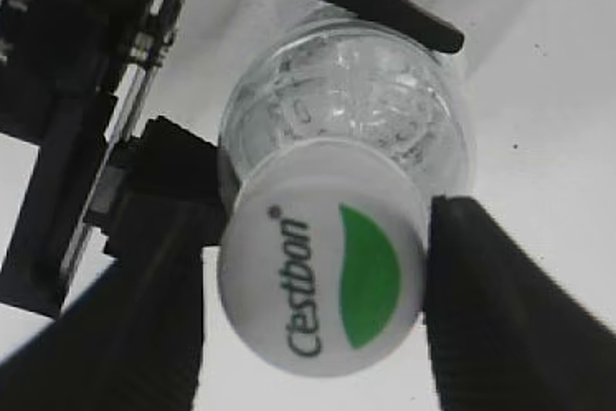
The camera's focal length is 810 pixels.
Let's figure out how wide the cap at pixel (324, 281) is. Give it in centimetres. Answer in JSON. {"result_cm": 2.9}
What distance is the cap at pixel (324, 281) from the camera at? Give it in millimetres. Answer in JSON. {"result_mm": 113}
